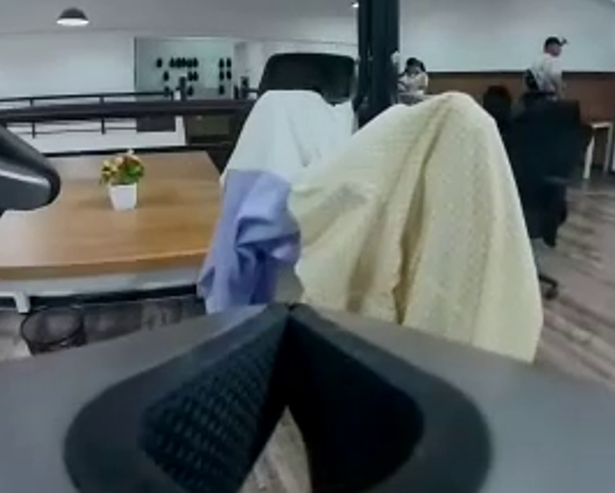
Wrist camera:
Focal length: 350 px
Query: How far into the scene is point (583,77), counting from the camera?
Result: Point (583,77) sits 371.1 centimetres from the camera.
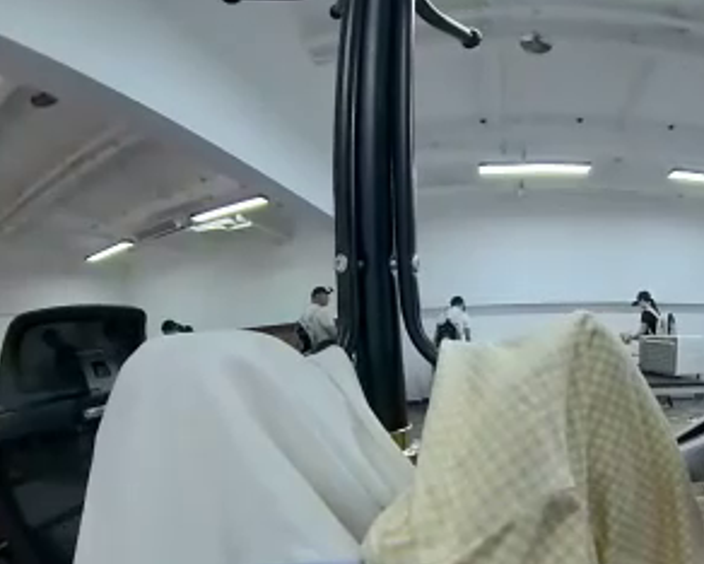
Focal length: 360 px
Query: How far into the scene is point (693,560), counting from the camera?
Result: Point (693,560) sits 10.7 centimetres from the camera.
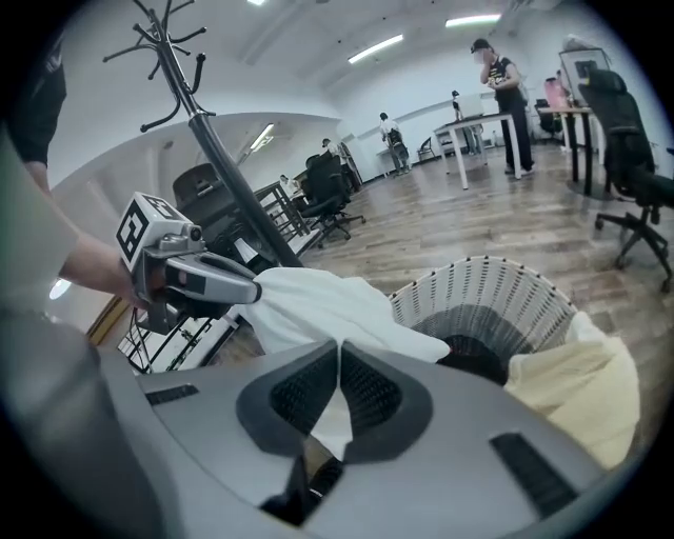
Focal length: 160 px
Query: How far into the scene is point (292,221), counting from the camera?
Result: Point (292,221) sits 234.5 centimetres from the camera.
